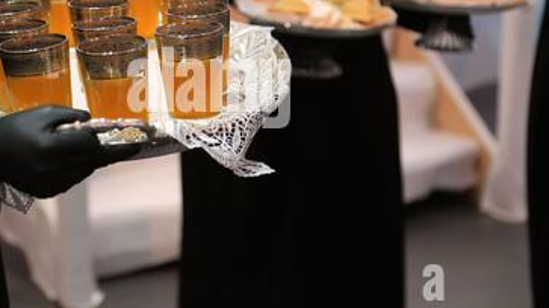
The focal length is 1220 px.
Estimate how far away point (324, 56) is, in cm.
193.1
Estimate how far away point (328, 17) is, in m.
1.818
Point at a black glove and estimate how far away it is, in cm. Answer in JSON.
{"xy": [44, 150], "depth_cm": 117.1}
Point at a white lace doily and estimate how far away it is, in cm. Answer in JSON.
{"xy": [209, 135], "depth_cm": 127.3}
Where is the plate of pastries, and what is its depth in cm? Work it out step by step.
Pixel: (315, 11)
Endpoints: (236, 0), (395, 20)
Size in pixels = √((395 - 236)² + (20 - 0)²) = 160 px
Physical size ≈ 24.2 cm
Distance from the camera = focal length × physical size / size in pixels = 1220 × 24.2 / 160 = 184.5 cm
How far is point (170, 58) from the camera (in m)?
1.348
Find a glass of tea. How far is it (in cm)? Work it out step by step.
Pixel: (192, 68)
Endpoints: (188, 24), (197, 118)
Size in pixels = √((197 - 188)² + (118 - 24)²) = 94 px
Physical size ≈ 10.4 cm
Distance from the camera = focal length × physical size / size in pixels = 1220 × 10.4 / 94 = 135.0 cm
